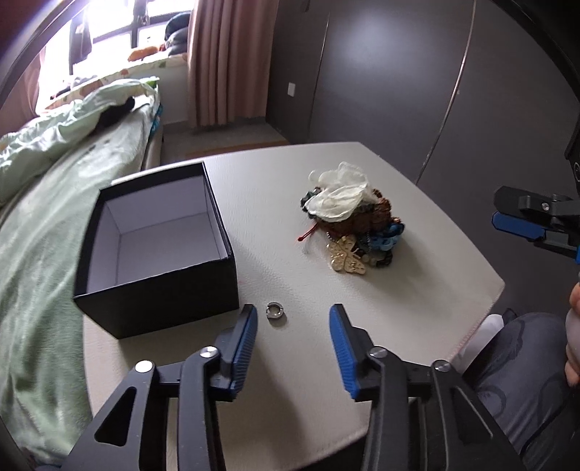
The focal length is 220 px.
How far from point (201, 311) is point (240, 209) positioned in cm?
12.0

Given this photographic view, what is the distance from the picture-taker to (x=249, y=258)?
18.4cm

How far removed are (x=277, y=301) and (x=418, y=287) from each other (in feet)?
0.427

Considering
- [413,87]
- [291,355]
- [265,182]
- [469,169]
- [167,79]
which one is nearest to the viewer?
[291,355]

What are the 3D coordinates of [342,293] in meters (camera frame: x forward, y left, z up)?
(0.172, -0.040, -0.033)

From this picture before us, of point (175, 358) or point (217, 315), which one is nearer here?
point (175, 358)

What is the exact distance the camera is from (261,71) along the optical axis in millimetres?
1197

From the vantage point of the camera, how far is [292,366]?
0.427 feet

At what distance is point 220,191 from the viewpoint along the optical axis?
238 mm

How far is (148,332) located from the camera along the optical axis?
12.7 cm

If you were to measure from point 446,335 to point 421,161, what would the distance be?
631 millimetres

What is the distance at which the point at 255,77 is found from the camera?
1.210 metres

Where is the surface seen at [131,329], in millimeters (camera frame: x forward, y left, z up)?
(115, 108, -52)

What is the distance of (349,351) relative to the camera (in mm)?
77

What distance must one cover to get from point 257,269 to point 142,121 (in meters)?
0.708

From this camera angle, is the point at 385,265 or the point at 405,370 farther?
the point at 385,265

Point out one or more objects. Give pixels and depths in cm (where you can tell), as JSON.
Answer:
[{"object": "ring", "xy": [274, 311]}, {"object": "counter", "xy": [417, 290], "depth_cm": 18.0}, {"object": "box", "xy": [156, 246], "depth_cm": 17.5}]

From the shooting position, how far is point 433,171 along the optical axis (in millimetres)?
558
